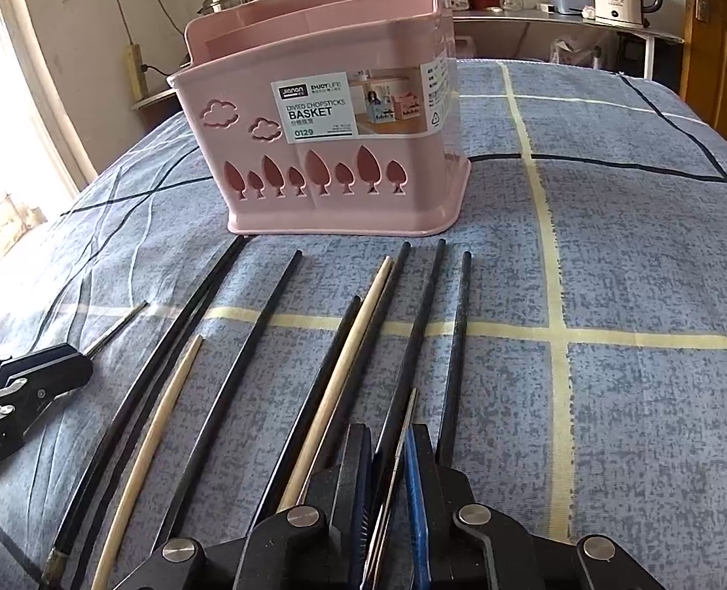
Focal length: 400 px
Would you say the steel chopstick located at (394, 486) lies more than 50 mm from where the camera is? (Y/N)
Y
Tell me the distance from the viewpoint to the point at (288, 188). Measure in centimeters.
About 21.5 cm.
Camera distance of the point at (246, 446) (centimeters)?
13.6 cm.
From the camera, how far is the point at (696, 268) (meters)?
It's roughly 0.147 m from the lens.
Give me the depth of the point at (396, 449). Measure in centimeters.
I'd estimate 12.3 cm.
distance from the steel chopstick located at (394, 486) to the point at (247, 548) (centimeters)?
I'd say 6.2 cm.
